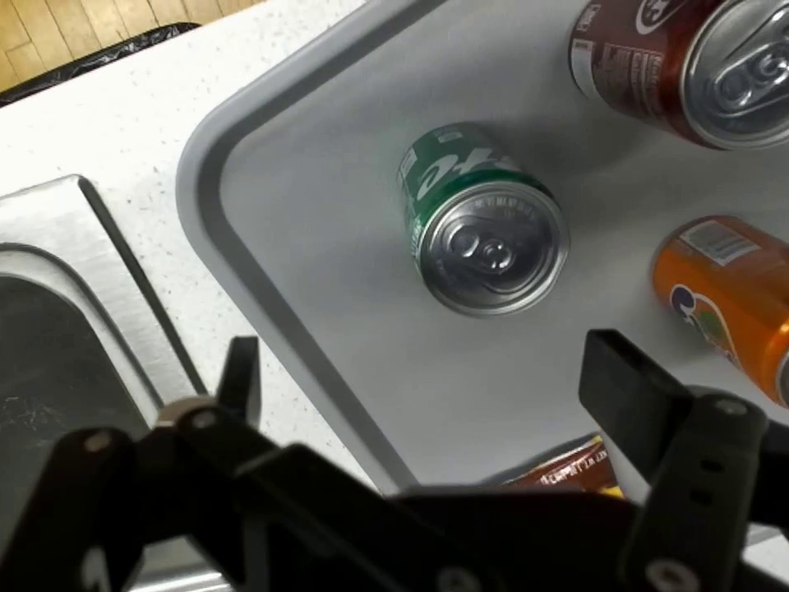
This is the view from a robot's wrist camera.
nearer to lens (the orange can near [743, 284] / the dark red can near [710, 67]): The dark red can
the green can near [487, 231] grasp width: 5.2 cm
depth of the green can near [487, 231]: 21.6 cm
